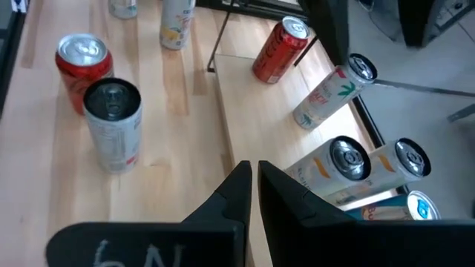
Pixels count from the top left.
### If the carried can near (287, 40) were picked up and set down right beside the silver-topped can near (334, 169), would it have moved mostly toward the camera or away from the camera? Format: JSON
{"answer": "toward the camera"}

### To centre the blue can near (411, 206), which direction would be productive to pan, right or left? Format: JSON
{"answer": "right"}

### Turn the picture upside down. Is the blue can near (411, 206) now to the right or left of the carried can near (287, 40)? Format: JSON
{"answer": "left"}

### To make the carried can near (287, 40) as far from the camera as the silver-topped can near (334, 169), which way would the carried can near (287, 40) need to move, toward the camera or away from the camera? Format: JSON
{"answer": "toward the camera"}

